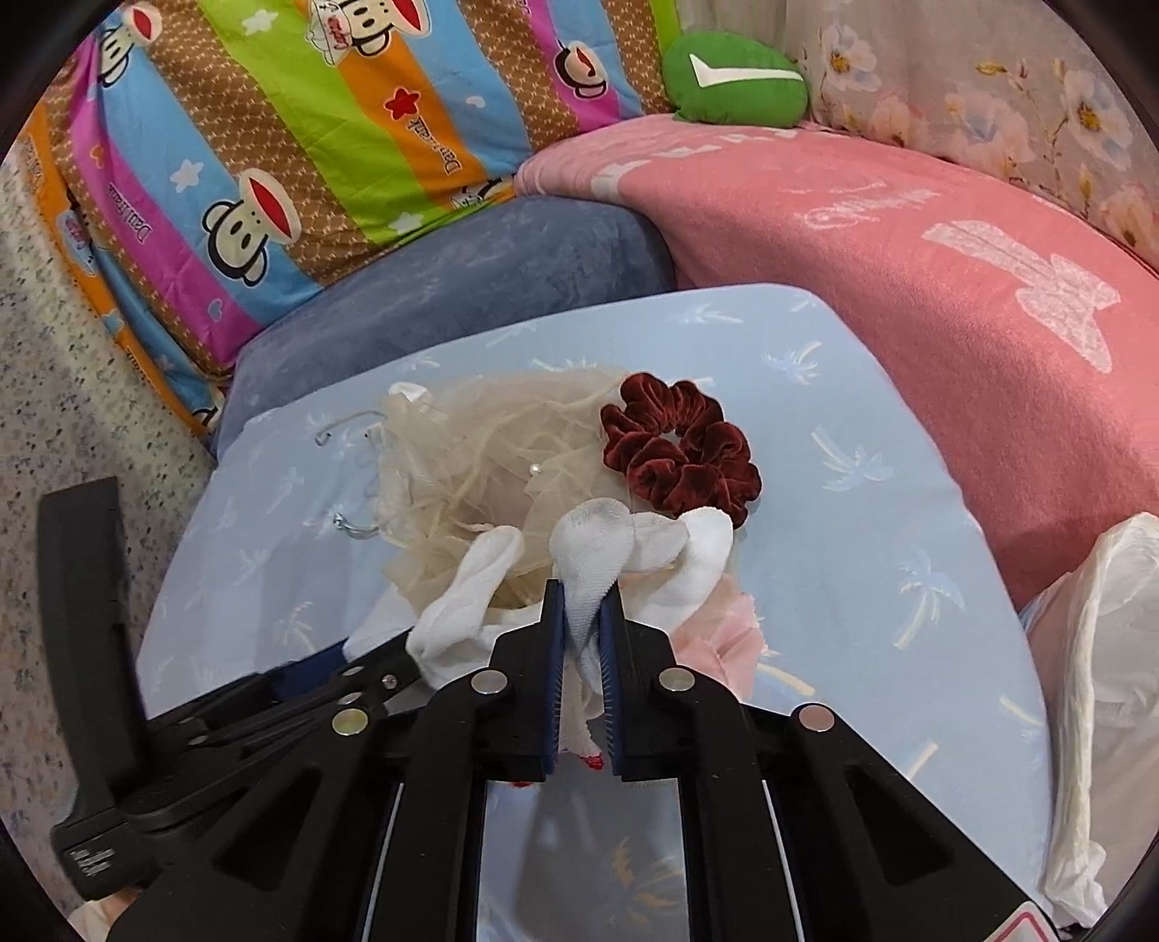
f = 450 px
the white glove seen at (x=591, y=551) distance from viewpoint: 12.5 centimetres
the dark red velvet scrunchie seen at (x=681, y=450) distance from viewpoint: 20.1 centimetres
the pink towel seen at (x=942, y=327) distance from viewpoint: 24.3 centimetres
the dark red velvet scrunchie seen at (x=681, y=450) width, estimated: 7.3 centimetres
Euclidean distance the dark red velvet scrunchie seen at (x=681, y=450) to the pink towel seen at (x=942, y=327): 25.5 centimetres
